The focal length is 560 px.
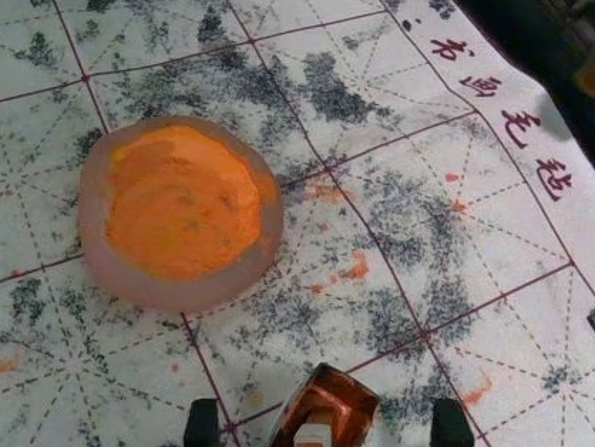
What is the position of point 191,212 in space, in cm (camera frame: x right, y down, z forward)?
(-4.9, -0.5, 26.0)

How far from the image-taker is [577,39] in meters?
0.30

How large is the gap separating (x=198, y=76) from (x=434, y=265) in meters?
0.17

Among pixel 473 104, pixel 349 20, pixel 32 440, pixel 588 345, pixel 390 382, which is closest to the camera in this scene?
pixel 32 440

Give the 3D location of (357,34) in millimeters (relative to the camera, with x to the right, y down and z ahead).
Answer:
(38, -118, 353)

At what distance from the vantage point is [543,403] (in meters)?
0.25

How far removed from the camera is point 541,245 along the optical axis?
0.29 metres

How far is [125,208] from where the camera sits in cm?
25.5

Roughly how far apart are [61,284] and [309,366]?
0.12 m

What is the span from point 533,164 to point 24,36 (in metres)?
0.29

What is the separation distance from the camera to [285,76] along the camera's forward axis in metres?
0.33

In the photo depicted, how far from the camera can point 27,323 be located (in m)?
0.24

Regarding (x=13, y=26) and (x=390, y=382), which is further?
(x=13, y=26)

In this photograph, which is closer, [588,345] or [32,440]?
[32,440]

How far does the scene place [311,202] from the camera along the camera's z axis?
285mm

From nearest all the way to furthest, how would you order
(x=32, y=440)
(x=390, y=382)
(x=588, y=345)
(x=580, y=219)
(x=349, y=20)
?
1. (x=32, y=440)
2. (x=390, y=382)
3. (x=588, y=345)
4. (x=580, y=219)
5. (x=349, y=20)

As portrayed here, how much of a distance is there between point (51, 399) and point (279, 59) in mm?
219

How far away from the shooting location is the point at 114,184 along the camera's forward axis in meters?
0.26

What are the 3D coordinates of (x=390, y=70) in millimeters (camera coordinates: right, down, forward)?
(56, -93, 342)

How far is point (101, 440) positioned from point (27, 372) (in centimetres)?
4.2

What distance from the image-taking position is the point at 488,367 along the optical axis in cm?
25.7

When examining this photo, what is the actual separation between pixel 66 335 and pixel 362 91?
20.7 cm

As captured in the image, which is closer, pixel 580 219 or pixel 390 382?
pixel 390 382
